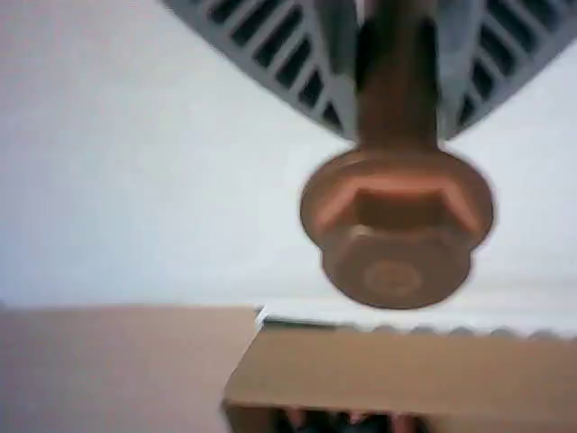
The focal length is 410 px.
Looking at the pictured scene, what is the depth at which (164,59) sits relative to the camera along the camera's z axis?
319 millimetres

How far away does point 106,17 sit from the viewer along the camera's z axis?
311 millimetres

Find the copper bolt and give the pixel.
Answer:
(397, 226)
